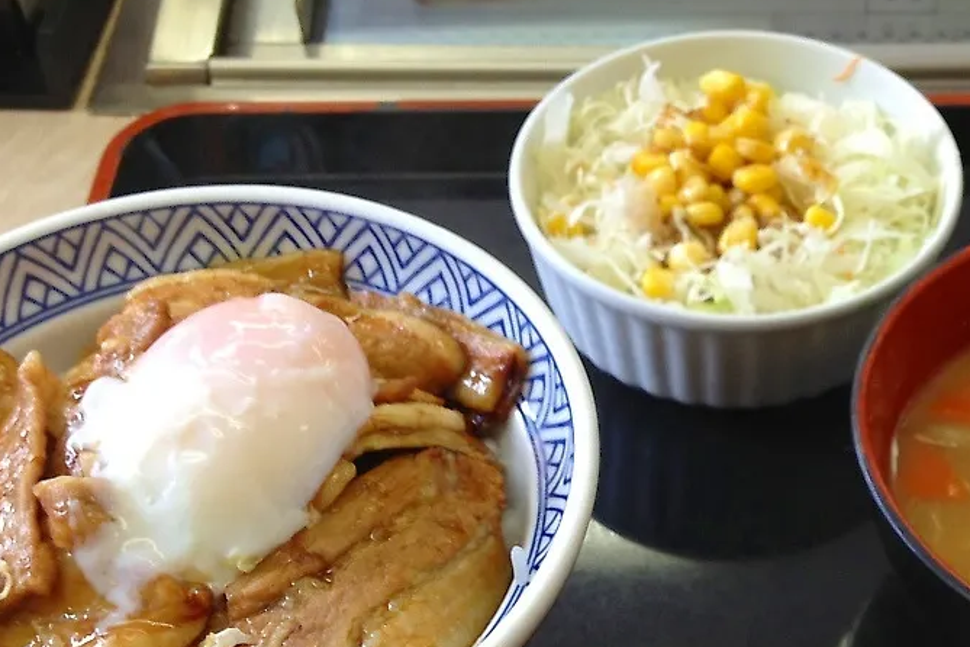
Say the depth of the white ceramic bowl at 731,337.
[A] 48.4 cm
[B] 31.6 cm
Answer: A
Which has the larger depth value, the shredded cabbage or the poached egg?
[A] the poached egg
[B] the shredded cabbage
Answer: B
how much further back is the surface at 948,12 compared to the surface at 709,164
[A] 12.9 cm
[B] 20.8 cm
Answer: A
I'd like the distance from the camera to the surface at 152,507.
[A] 40.4 cm
[B] 61.6 cm
Answer: A
